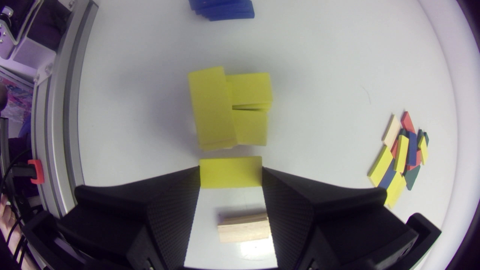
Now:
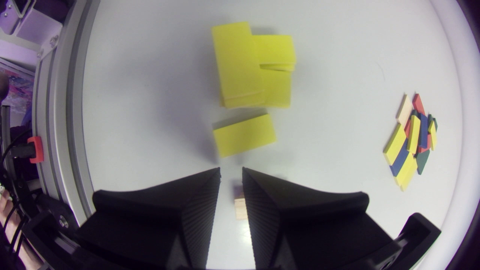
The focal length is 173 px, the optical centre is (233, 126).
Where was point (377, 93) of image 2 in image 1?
[360, 118]
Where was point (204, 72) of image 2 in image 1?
[187, 109]
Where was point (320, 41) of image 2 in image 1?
[301, 72]
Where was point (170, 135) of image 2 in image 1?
[158, 168]
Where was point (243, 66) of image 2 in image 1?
[216, 114]
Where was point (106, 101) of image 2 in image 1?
[99, 132]
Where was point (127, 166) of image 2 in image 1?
hidden
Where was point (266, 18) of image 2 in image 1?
[246, 52]
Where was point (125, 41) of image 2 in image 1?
[114, 74]
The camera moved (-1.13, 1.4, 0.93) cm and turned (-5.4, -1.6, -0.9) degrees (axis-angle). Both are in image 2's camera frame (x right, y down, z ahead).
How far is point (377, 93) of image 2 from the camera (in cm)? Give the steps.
Match in image 1: (360, 118)
Lens distortion: too large to triangulate
Depth ≈ 12.2 cm
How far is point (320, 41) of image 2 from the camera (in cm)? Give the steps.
Match in image 1: (301, 72)
Lens distortion: too large to triangulate
Depth ≈ 12.2 cm
